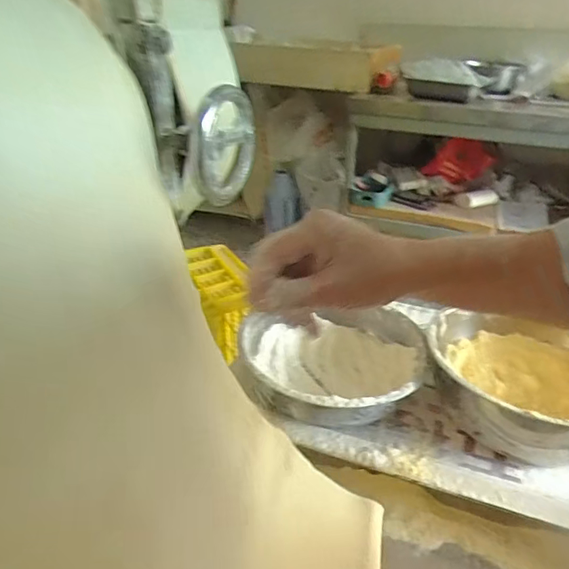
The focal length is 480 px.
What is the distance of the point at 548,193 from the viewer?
2.073 m

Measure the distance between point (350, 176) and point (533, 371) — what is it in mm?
1412

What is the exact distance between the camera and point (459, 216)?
1894 millimetres

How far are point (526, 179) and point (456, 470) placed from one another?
1948mm

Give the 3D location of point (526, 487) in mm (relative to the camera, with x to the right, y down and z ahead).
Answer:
(250, 210, 497)

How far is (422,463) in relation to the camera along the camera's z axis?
0.518 metres

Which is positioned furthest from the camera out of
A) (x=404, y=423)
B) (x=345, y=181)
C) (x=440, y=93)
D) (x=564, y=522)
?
(x=345, y=181)

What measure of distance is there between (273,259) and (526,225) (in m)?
1.930

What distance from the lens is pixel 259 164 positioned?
6.892 feet

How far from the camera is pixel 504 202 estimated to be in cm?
203.7

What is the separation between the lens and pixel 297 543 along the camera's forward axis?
1.391ft

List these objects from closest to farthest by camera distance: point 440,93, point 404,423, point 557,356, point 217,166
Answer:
point 217,166 → point 404,423 → point 557,356 → point 440,93

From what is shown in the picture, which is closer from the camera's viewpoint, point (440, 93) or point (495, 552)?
point (495, 552)

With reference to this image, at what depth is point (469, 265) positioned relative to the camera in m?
0.350

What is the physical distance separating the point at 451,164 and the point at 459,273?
1.887 metres

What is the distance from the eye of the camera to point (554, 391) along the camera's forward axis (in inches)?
24.70

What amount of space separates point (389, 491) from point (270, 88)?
5.872ft

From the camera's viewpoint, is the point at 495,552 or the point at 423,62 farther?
the point at 423,62

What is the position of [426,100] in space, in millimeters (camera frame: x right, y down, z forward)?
(497, -644, 1683)

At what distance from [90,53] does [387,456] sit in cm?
46.4

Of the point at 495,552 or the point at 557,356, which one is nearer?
the point at 495,552

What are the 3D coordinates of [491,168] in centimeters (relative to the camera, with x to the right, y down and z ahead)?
(90.8, -51.1, 211.1)

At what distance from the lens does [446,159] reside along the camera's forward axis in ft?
6.678
